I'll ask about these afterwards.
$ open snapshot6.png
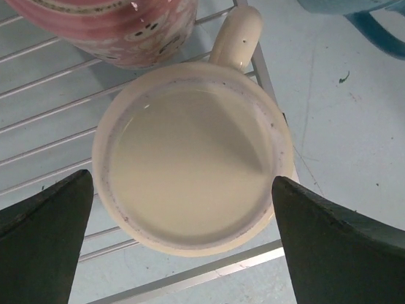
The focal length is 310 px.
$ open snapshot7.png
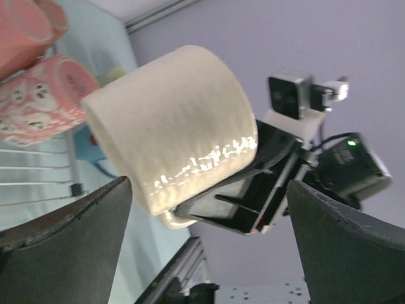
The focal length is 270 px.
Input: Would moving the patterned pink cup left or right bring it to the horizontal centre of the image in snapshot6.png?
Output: Right.
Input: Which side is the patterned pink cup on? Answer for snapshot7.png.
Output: Left.
